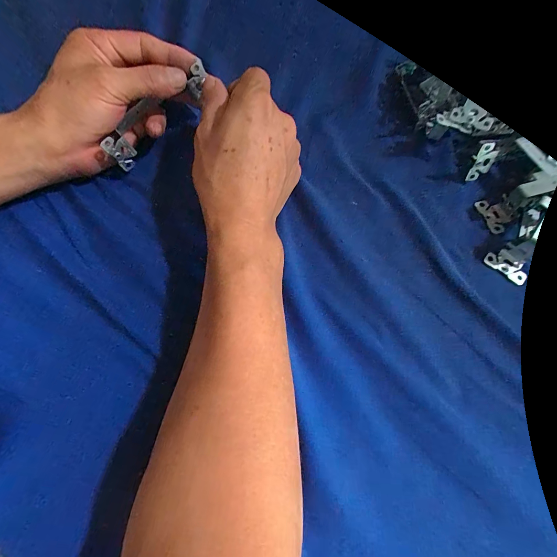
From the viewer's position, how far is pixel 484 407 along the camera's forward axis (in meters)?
0.21

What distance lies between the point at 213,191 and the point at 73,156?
0.442 ft

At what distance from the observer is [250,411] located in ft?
0.50

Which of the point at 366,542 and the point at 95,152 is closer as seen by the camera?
the point at 366,542

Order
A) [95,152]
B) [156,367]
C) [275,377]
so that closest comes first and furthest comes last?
[275,377] < [156,367] < [95,152]

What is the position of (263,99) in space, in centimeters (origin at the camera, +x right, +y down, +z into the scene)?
(-1.1, -12.2, 21.1)

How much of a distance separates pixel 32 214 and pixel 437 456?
36.1 centimetres

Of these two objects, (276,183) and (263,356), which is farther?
(276,183)

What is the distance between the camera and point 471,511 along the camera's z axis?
0.19 metres

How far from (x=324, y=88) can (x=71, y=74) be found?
0.18m

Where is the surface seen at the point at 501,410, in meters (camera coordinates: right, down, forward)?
(0.149, 0.088, 0.206)

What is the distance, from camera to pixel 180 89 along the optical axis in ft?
0.86

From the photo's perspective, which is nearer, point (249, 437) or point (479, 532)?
point (249, 437)

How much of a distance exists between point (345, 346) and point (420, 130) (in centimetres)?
22.0

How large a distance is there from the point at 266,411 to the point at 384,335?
0.357 ft

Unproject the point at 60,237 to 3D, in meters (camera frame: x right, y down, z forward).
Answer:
(-0.184, -0.035, 0.260)

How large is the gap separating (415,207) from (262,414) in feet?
0.70

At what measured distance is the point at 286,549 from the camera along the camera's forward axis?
0.13m

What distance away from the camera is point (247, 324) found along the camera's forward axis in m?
0.17

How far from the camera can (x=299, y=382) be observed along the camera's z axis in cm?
21.8

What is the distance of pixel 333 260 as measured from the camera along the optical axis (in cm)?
24.4

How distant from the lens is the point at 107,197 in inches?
11.02

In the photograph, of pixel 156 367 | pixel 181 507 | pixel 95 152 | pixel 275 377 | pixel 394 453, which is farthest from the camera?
pixel 95 152
